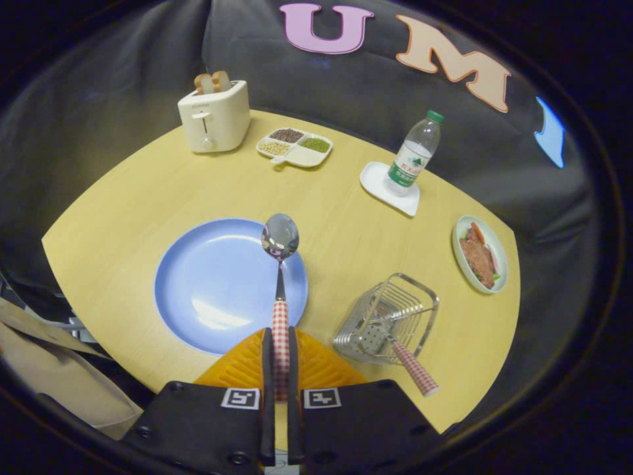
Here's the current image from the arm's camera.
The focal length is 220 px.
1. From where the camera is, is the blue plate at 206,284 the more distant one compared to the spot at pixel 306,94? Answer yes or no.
no
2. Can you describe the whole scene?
A gripper with orange parts and black fingers holds a spoon with a checkered handle over a light wooden table. Around the table are a blue plate, a toaster with bread in it, a divided dish, a bottle, a dish of food and a metal wire-like holder with a utensil in it. Dark material hangs behind the table, with large colored letters on it.
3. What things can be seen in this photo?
A toaster with bread, a divided dish, a green-capped bottle on a white dish, an oval dish of food, a blue plate, a spoon, a metal holder with a checkered-handled utensil, large letters and a gripper.
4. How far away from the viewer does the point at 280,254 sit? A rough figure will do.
0.21 m
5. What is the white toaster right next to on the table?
A white divided dish holding small foods.
